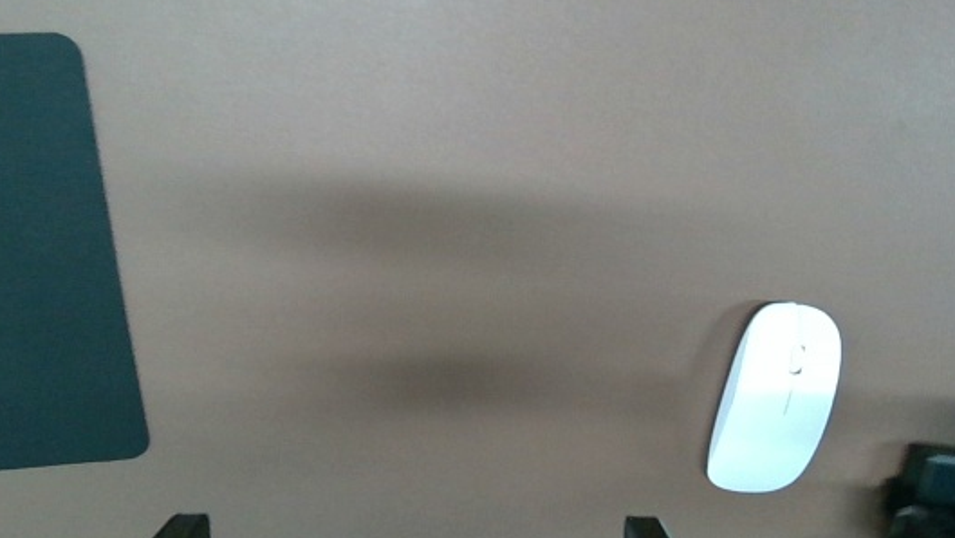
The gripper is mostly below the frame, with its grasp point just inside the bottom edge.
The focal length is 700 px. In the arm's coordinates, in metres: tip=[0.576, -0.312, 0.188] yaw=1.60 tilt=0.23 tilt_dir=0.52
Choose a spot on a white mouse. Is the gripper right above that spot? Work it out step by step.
White mouse: at (788, 360)
Spot straight below the gripper: (397, 281)
Error right in the image ≈ 0.200 m
Error up in the image ≈ -0.047 m
Image right, in the arm's axes = (cos(yaw), sin(yaw)) = (cos(1.60), sin(1.60)) = (-0.029, 1.000)
Image up, in the arm's axes = (-sin(yaw), cos(yaw)) = (-1.000, -0.029)
Move = error right × image right + error up × image up = 0.200 × (-0.029, 1.000) + (-0.047) × (-1.000, -0.029) = (0.041, 0.201) m
New position = tip + move = (0.576, -0.312) + (0.041, 0.201) = (0.617, -0.111) m
Length of the move = √(0.041² + 0.201²) = 0.205 m
Lined up (within 0.02 m)? 0.205 ≥ 0.02, so no
